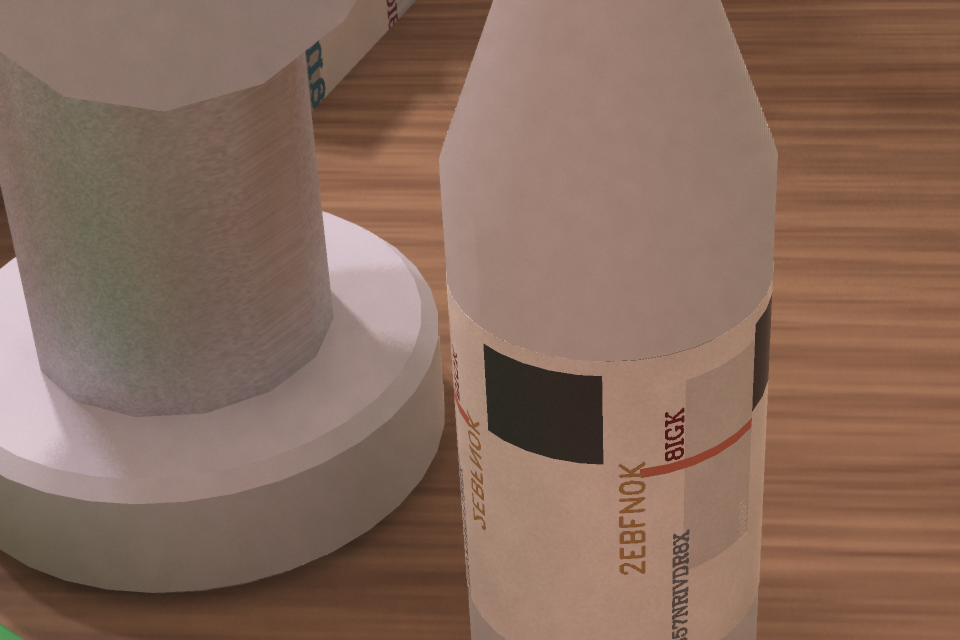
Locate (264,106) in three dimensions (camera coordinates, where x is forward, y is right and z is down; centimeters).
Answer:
(44.4, -4.7, -4.7)

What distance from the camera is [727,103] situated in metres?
0.340

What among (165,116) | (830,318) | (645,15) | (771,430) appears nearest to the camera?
(645,15)

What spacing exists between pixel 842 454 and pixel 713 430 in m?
0.148

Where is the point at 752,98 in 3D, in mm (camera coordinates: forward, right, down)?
(349, 47, -38)

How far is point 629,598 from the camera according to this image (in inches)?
15.08

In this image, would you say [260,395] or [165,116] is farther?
[260,395]

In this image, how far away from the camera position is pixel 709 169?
0.338 m

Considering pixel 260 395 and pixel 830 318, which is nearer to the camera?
pixel 260 395

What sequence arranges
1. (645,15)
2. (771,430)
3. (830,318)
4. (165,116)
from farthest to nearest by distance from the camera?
(830,318) → (771,430) → (165,116) → (645,15)

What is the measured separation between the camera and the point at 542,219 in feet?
1.111

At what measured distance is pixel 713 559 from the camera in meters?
0.385

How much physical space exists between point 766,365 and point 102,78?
141 millimetres

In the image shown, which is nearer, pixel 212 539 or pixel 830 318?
pixel 212 539

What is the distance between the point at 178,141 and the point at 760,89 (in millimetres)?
273

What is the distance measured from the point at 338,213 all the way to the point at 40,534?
17.0cm

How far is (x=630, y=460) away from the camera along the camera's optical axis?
363 mm

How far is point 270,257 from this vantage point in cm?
46.3

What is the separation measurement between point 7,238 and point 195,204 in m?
0.179

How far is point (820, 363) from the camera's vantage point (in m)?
0.537

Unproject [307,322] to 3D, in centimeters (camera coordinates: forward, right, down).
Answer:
(48.3, -4.1, 0.1)

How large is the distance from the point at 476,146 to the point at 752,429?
7.8 centimetres

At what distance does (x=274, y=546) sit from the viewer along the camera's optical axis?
47.0 cm
